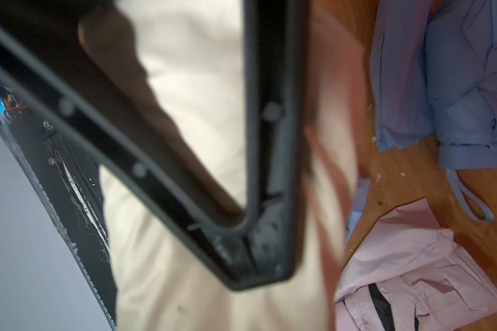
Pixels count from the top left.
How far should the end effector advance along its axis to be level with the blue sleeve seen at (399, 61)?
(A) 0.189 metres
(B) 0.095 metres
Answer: (A) 0.189 metres
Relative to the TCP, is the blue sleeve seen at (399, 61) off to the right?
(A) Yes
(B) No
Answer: (A) Yes
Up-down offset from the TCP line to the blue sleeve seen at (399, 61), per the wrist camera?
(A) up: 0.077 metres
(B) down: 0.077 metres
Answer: (A) up: 0.077 metres
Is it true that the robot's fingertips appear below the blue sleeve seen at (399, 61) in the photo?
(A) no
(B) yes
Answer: (B) yes
